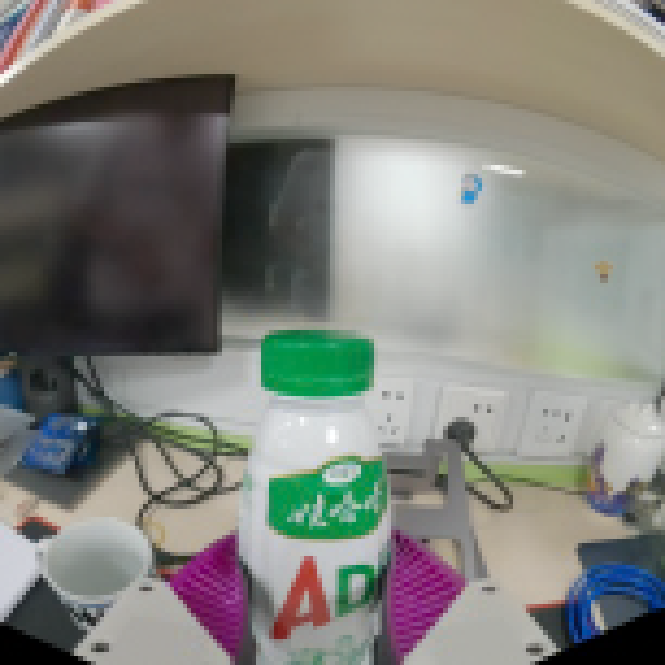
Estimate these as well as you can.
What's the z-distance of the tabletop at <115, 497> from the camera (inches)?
About 14.0 in.
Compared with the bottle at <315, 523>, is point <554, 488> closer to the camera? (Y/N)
N.
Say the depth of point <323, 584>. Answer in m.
About 0.092 m.
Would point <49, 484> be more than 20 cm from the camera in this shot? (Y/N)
Y.
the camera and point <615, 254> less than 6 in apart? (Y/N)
N.
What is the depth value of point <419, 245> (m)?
About 0.426 m.
